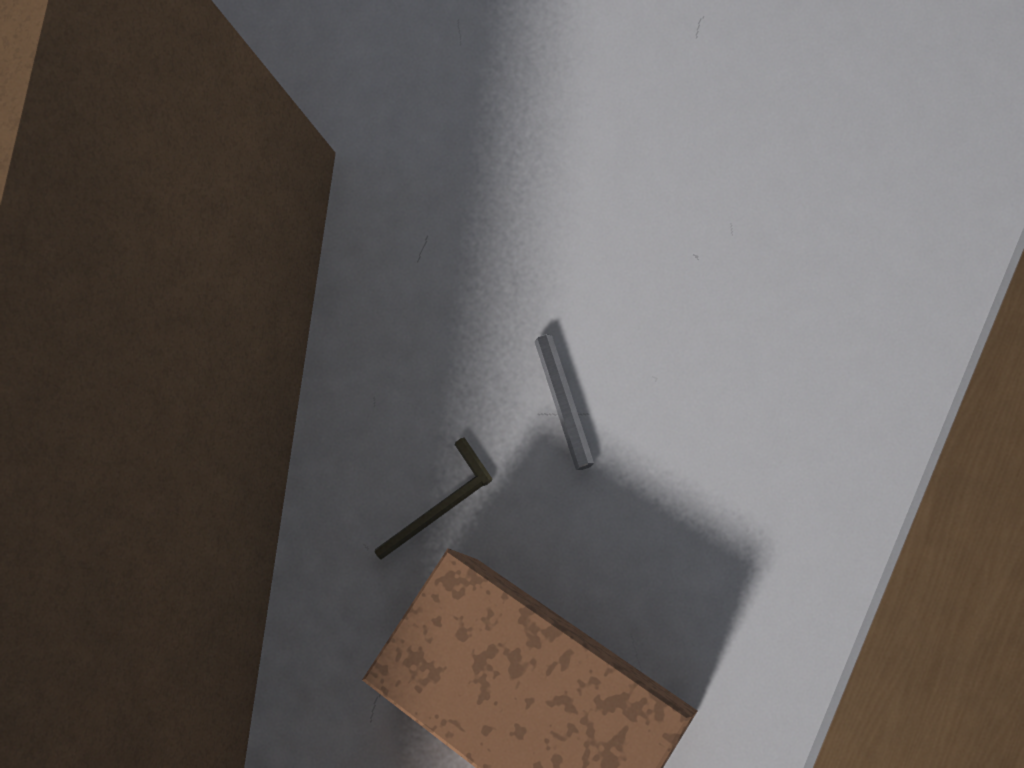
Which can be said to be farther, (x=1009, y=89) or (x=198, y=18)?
(x=1009, y=89)

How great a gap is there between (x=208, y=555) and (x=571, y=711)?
3.60 inches

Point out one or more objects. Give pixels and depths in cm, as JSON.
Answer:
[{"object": "box", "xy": [520, 680], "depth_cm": 22.0}, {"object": "hex key", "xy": [444, 504], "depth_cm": 26.0}]

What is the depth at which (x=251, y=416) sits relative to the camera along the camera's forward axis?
0.255 m

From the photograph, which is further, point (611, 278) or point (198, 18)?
point (611, 278)

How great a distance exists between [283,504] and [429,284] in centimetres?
7.2

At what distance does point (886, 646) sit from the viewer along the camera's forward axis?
3.347 ft

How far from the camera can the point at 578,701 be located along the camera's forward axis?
0.708ft

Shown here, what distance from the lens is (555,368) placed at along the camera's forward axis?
262 mm

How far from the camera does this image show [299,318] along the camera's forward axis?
0.279 metres

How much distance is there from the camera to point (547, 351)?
10.37 inches

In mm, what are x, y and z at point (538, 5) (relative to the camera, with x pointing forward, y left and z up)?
(297, -8, 111)

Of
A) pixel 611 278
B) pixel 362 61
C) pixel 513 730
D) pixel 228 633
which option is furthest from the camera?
pixel 362 61

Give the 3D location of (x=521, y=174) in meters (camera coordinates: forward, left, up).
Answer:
(0.283, -0.003, 0.059)

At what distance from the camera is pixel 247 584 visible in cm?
25.6

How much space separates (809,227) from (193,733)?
19.5cm

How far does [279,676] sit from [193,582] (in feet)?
0.147

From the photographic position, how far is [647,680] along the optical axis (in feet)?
0.749
